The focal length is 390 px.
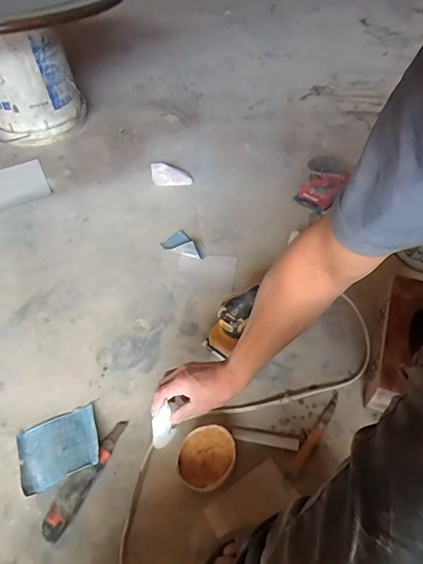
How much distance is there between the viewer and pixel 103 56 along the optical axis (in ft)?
5.04

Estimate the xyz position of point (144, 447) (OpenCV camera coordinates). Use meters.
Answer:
(-0.116, 0.285, 0.679)

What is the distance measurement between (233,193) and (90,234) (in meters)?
0.43

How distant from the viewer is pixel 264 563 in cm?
20.3

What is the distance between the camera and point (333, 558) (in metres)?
0.19

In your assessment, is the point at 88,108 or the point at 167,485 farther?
the point at 88,108

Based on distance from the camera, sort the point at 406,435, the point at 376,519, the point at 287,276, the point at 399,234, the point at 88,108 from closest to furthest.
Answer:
the point at 376,519 → the point at 406,435 → the point at 399,234 → the point at 287,276 → the point at 88,108

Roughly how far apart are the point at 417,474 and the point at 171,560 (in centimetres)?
46.4

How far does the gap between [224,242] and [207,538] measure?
648 millimetres

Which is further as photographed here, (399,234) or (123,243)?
(123,243)

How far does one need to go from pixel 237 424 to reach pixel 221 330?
16.5 cm

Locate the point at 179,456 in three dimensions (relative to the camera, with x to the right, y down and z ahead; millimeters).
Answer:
(-53, 287, 651)

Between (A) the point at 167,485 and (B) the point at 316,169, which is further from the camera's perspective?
(B) the point at 316,169

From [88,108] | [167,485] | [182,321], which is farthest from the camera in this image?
[88,108]

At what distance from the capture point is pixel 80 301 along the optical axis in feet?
2.91

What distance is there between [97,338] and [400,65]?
1.60 m

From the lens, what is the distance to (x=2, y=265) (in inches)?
38.14

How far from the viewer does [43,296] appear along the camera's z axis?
3.013 feet

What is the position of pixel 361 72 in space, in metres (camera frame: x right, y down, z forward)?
(0.602, -0.839, 1.578)

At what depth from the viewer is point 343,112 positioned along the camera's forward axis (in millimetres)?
1412

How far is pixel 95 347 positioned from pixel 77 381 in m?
0.08

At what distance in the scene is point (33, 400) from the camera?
0.73 meters

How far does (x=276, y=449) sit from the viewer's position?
660 mm
